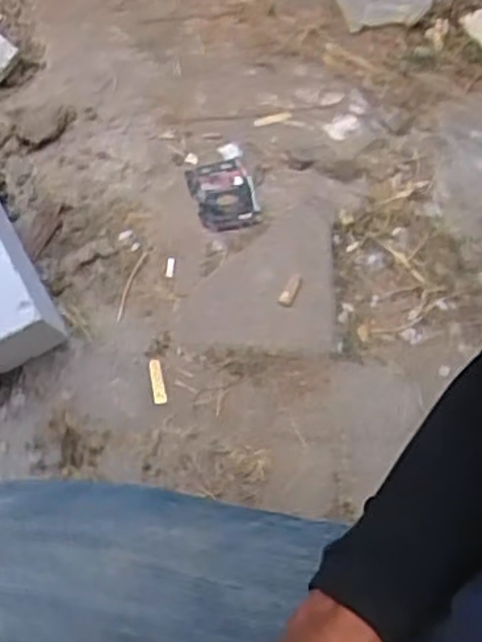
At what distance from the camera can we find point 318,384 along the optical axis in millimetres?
957

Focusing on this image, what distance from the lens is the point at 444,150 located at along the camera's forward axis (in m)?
1.13

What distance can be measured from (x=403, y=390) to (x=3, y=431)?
467 mm

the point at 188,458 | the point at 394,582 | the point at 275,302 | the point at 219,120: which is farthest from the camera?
the point at 219,120

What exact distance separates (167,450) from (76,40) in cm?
63.8

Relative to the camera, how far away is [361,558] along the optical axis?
42.8 cm

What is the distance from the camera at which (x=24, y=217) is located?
1.00 metres

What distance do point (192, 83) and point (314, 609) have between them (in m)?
0.91

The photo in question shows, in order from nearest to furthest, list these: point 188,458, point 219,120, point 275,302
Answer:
point 188,458 → point 275,302 → point 219,120

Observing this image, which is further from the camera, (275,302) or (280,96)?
(280,96)

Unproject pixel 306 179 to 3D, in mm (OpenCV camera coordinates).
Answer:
(83, -184, 1091)

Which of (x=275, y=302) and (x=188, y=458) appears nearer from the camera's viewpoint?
(x=188, y=458)

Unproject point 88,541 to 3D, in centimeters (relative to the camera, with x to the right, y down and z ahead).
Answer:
(-10.3, 14.9, 52.8)

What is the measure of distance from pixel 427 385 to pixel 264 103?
0.46m

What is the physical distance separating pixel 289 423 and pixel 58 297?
1.041 feet

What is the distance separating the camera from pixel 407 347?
1003 mm

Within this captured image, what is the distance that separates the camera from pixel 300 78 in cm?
117.2

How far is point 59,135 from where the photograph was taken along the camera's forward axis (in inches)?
42.76

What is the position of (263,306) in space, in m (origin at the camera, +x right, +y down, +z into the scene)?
(0.025, -0.016, 0.991)

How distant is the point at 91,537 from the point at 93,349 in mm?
437

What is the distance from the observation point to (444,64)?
47.49 inches

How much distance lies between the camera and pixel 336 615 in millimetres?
392

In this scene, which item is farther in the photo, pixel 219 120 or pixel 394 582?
pixel 219 120
